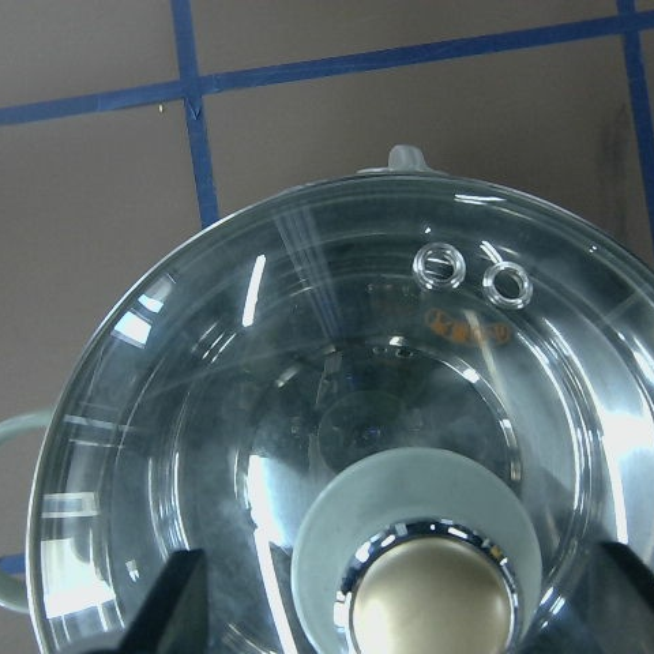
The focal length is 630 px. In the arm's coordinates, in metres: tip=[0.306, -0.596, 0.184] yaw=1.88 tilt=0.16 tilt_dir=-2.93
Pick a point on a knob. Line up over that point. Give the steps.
Knob: at (432, 605)
Spot straight below the gripper: (394, 559)
Gap right in the picture: about 0.007 m
Gap up in the picture: about -0.004 m
Picture right, in the arm's axes = (cos(yaw), sin(yaw)) = (cos(1.88), sin(1.88)) = (-0.304, 0.953)
Picture up, in the arm's axes = (-sin(yaw), cos(yaw)) = (-0.953, -0.304)
Move = gap right * picture right + gap up * picture up = 0.007 * (-0.304, 0.953) + (-0.004) * (-0.953, -0.304) = (0.002, 0.008) m
New position = tip + move = (0.306, -0.596) + (0.002, 0.008) = (0.308, -0.588) m
Distance to move = sqrt(0.002^2 + 0.008^2) = 0.008 m
Lined up before moving (within 0.02 m)? 0.008 < 0.02, so yes
